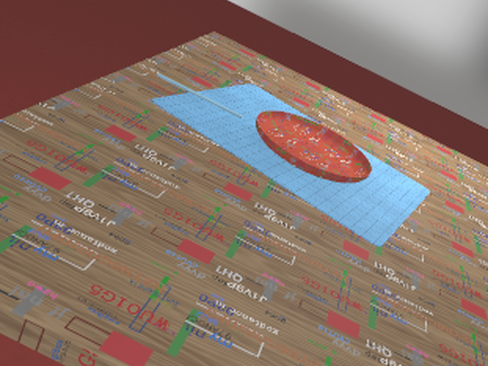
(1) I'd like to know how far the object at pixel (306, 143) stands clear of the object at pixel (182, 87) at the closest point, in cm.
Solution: about 3 cm
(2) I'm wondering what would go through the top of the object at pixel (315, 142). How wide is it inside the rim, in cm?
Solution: about 22 cm
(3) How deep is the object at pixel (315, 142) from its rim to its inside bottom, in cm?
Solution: about 2 cm
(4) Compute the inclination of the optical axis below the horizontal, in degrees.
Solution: about 25 degrees
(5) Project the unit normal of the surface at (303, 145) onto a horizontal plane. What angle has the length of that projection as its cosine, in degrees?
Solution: about 90 degrees
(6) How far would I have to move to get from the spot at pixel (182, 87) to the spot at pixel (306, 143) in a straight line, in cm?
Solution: about 24 cm
